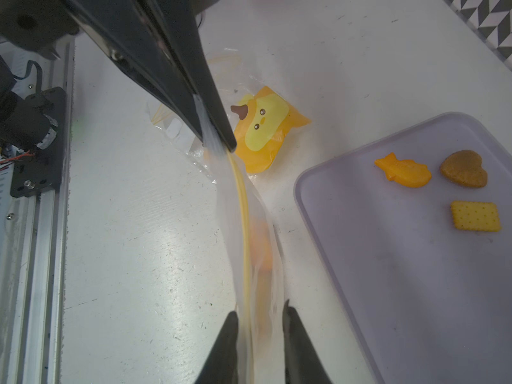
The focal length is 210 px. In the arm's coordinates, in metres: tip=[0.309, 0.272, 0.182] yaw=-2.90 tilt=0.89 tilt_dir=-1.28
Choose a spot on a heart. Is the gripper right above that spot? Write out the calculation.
Heart: pixel (461, 168)
Going straight down, the gripper lands at: (253, 322)
Offset right in the picture ~ 0.266 m
Offset up in the picture ~ 0.155 m
Picture right, in the arm's axes = (cos(yaw), sin(yaw)) = (cos(-2.90), sin(-2.90)) = (-0.971, -0.239)
Picture up, in the arm's axes = (-sin(yaw), cos(yaw)) = (0.239, -0.971)
Move = offset right * picture right + offset up * picture up = 0.266 * (-0.971, -0.239) + 0.155 * (0.239, -0.971) = (-0.221, -0.214) m
New position = tip + move = (0.309, 0.272) + (-0.221, -0.214) = (0.088, 0.058) m
Distance to move = sqrt((-0.221)**2 + (-0.214)**2) = 0.308 m
Lined up (within 0.02 m)? 0.308 >= 0.02, so no
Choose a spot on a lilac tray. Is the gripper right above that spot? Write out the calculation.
Lilac tray: pixel (434, 285)
Going straight down, the gripper lands at: (253, 322)
Offset right in the picture ~ 0.203 m
Offset up in the picture ~ 0.025 m
Picture right, in the arm's axes = (cos(yaw), sin(yaw)) = (cos(-2.90), sin(-2.90)) = (-0.971, -0.239)
Picture up, in the arm's axes = (-sin(yaw), cos(yaw)) = (0.239, -0.971)
Move = offset right * picture right + offset up * picture up = 0.203 * (-0.971, -0.239) + 0.025 * (0.239, -0.971) = (-0.191, -0.073) m
New position = tip + move = (0.309, 0.272) + (-0.191, -0.073) = (0.118, 0.199) m
Distance to move = sqrt((-0.191)**2 + (-0.073)**2) = 0.204 m
Lined up (within 0.02 m)? 0.204 >= 0.02, so no
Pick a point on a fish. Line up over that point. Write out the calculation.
Fish: pixel (410, 173)
Going straight down, the gripper lands at: (253, 322)
Offset right in the picture ~ 0.204 m
Offset up in the picture ~ 0.152 m
Picture right, in the arm's axes = (cos(yaw), sin(yaw)) = (cos(-2.90), sin(-2.90)) = (-0.971, -0.239)
Picture up, in the arm's axes = (-sin(yaw), cos(yaw)) = (0.239, -0.971)
Move = offset right * picture right + offset up * picture up = 0.204 * (-0.971, -0.239) + 0.152 * (0.239, -0.971) = (-0.162, -0.196) m
New position = tip + move = (0.309, 0.272) + (-0.162, -0.196) = (0.147, 0.076) m
Distance to move = sqrt((-0.162)**2 + (-0.196)**2) = 0.254 m
Lined up already (within 0.02 m)? 0.254 >= 0.02, so no
